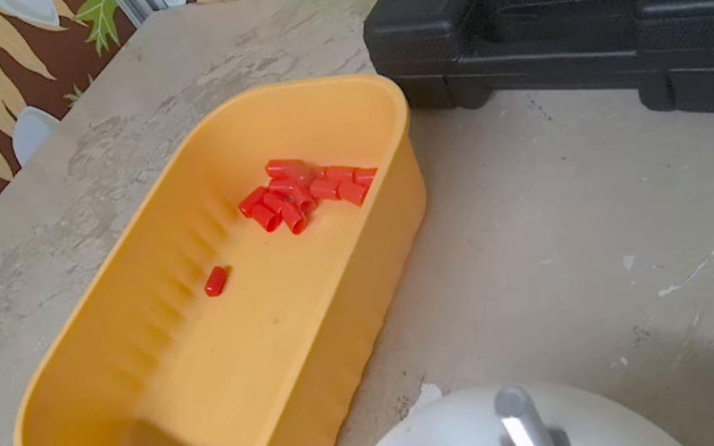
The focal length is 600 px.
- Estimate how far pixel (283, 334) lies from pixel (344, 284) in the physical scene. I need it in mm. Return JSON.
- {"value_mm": 93}
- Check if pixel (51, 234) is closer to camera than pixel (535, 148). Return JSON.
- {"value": false}
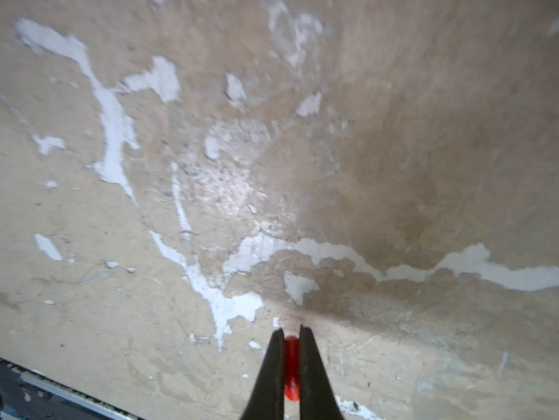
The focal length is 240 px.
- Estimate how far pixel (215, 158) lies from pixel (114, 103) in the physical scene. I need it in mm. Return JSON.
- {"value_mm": 45}
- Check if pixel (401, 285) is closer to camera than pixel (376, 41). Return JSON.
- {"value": false}
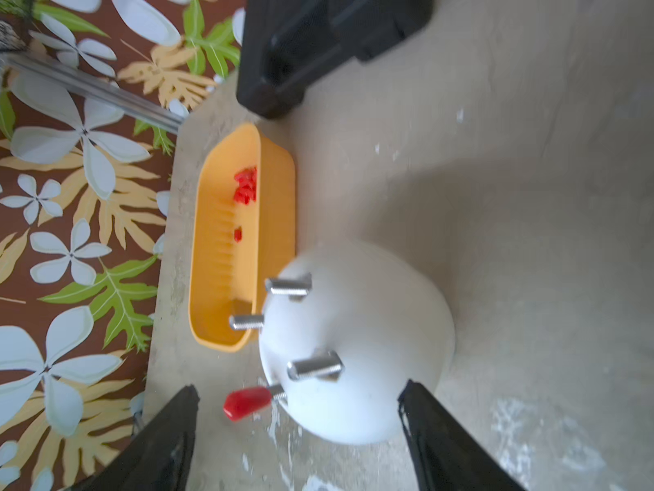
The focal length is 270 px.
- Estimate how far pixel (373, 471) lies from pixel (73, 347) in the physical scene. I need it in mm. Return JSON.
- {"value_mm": 699}
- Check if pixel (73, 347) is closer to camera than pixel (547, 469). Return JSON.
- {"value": false}
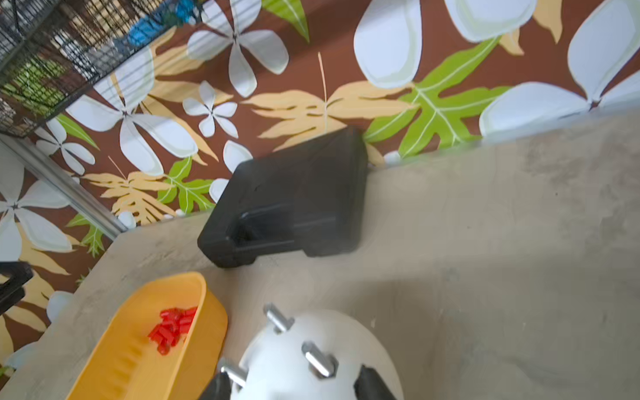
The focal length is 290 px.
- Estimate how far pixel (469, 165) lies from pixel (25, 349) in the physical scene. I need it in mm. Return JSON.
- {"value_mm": 894}
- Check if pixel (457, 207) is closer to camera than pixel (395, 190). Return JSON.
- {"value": true}
